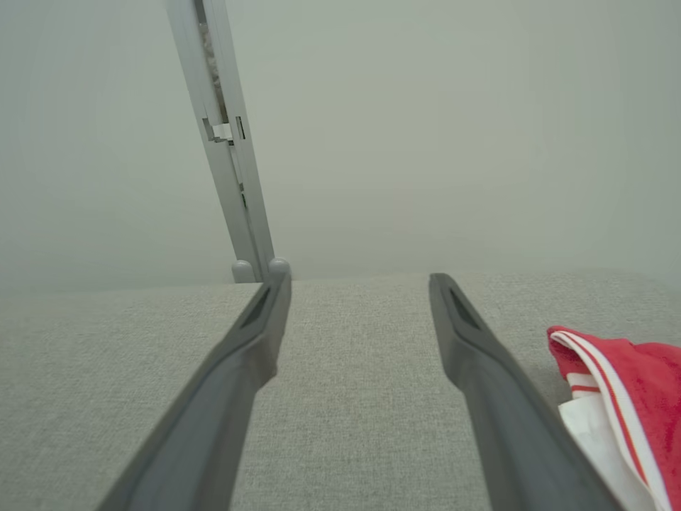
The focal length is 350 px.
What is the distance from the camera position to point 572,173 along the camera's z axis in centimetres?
59.6

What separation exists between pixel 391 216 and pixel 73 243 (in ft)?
1.976

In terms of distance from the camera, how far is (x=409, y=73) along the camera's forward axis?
53.1cm

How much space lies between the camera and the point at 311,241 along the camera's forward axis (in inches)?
26.13

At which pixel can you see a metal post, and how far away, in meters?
(223, 143), 0.579 meters

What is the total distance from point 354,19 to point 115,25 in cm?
34.6

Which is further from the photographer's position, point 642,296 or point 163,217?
point 163,217

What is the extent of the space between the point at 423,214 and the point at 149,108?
19.15 inches

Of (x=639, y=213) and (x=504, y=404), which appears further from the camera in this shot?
(x=639, y=213)

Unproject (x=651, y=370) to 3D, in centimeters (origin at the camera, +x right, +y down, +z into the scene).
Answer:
(17.1, 6.3, 18.4)

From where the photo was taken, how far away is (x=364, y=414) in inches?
9.09

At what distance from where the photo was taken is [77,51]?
0.511 metres

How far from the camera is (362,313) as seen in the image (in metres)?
0.329

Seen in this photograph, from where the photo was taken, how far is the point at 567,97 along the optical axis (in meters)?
0.543

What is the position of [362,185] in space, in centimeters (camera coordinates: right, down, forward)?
(3.9, -12.2, 61.2)

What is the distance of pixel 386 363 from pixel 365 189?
0.400m

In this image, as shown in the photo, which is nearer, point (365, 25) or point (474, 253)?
point (365, 25)

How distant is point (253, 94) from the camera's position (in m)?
0.546
